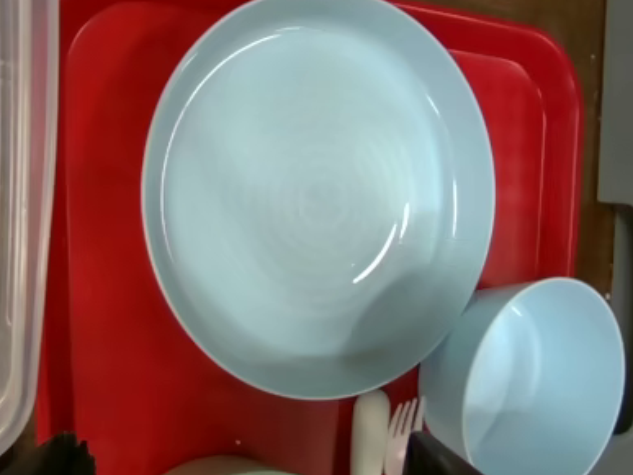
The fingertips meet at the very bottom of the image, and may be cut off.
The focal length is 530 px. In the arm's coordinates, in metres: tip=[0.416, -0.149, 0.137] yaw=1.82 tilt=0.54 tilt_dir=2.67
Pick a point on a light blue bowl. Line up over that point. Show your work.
Light blue bowl: pixel (318, 179)
Spot straight below the gripper: (120, 330)
Gap right in the image ≈ 0.094 m
Gap up in the image ≈ 0.069 m
Image right, in the arm's axes = (cos(yaw), sin(yaw)) = (cos(1.82), sin(1.82)) = (-0.247, 0.969)
Image up, in the arm's axes = (-sin(yaw), cos(yaw)) = (-0.969, -0.247)
Move = gap right × image right + gap up × image up = 0.094 × (-0.247, 0.969) + 0.069 × (-0.969, -0.247) = (-0.090, 0.074) m
Target = tip + move = (0.416, -0.149) + (-0.090, 0.074) = (0.326, -0.075) m
Length of the move = √((-0.090)² + 0.074²) = 0.117 m
Lined up already (within 0.02 m)? 0.117 ≥ 0.02, so no
